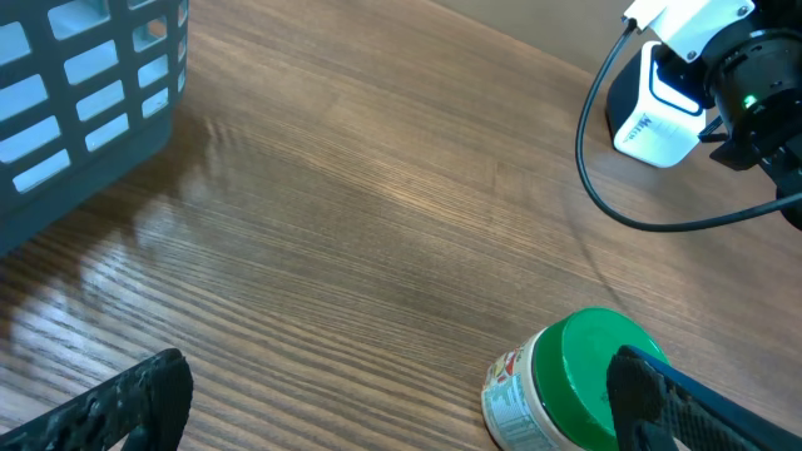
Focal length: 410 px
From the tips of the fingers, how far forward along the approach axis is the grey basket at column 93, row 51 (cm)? Around 11.9 centimeters forward.
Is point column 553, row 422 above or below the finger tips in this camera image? Point column 553, row 422 appears below the finger tips in the camera image.
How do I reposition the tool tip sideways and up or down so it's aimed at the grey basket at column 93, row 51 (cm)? 13.3 centimeters to the left and 6.3 centimeters up should do it.
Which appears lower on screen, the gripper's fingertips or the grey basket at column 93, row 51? In the picture, the gripper's fingertips appear lower than the grey basket at column 93, row 51.
